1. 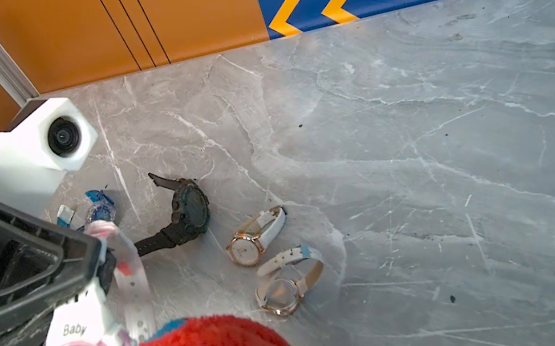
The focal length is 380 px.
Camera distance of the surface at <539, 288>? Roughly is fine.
The range from the camera to the surface at <539, 288> is 0.31m.

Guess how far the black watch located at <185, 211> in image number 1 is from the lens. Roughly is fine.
Measured from the camera, the black watch located at <185, 211> in image number 1 is 0.38m away.

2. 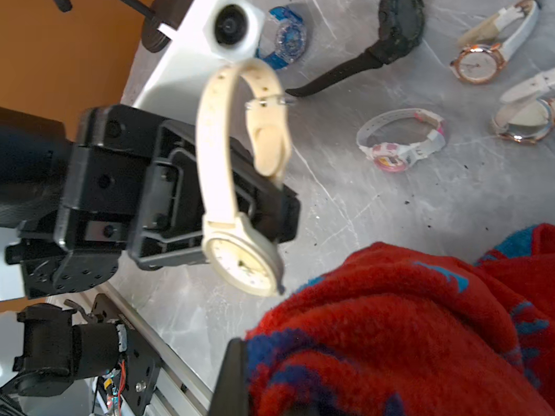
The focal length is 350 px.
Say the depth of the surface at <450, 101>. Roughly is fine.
From the viewpoint of this photo, the surface at <450, 101> is 0.28m away.

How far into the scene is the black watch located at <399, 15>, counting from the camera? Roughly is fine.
The distance between the lens and the black watch located at <399, 15> is 0.27m.

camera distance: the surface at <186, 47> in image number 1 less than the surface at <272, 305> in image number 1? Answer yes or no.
No.

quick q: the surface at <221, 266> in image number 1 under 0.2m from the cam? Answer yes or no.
No.

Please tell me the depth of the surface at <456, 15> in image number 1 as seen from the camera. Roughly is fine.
The z-distance from the camera to the surface at <456, 15> in image number 1 is 0.52m.

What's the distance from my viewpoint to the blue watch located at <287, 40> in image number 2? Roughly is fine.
Measured from the camera, the blue watch located at <287, 40> in image number 2 is 0.37m away.

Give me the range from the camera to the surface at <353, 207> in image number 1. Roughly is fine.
The surface at <353, 207> in image number 1 appears at a camera distance of 0.39m.

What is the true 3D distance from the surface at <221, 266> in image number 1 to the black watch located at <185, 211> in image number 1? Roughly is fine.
Going straight from the surface at <221, 266> in image number 1 to the black watch located at <185, 211> in image number 1 covers 0.06m.

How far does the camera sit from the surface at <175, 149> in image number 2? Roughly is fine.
The surface at <175, 149> in image number 2 lies at roughly 0.17m from the camera.

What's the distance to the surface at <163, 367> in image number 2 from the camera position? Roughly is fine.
The surface at <163, 367> in image number 2 is at a depth of 0.47m.

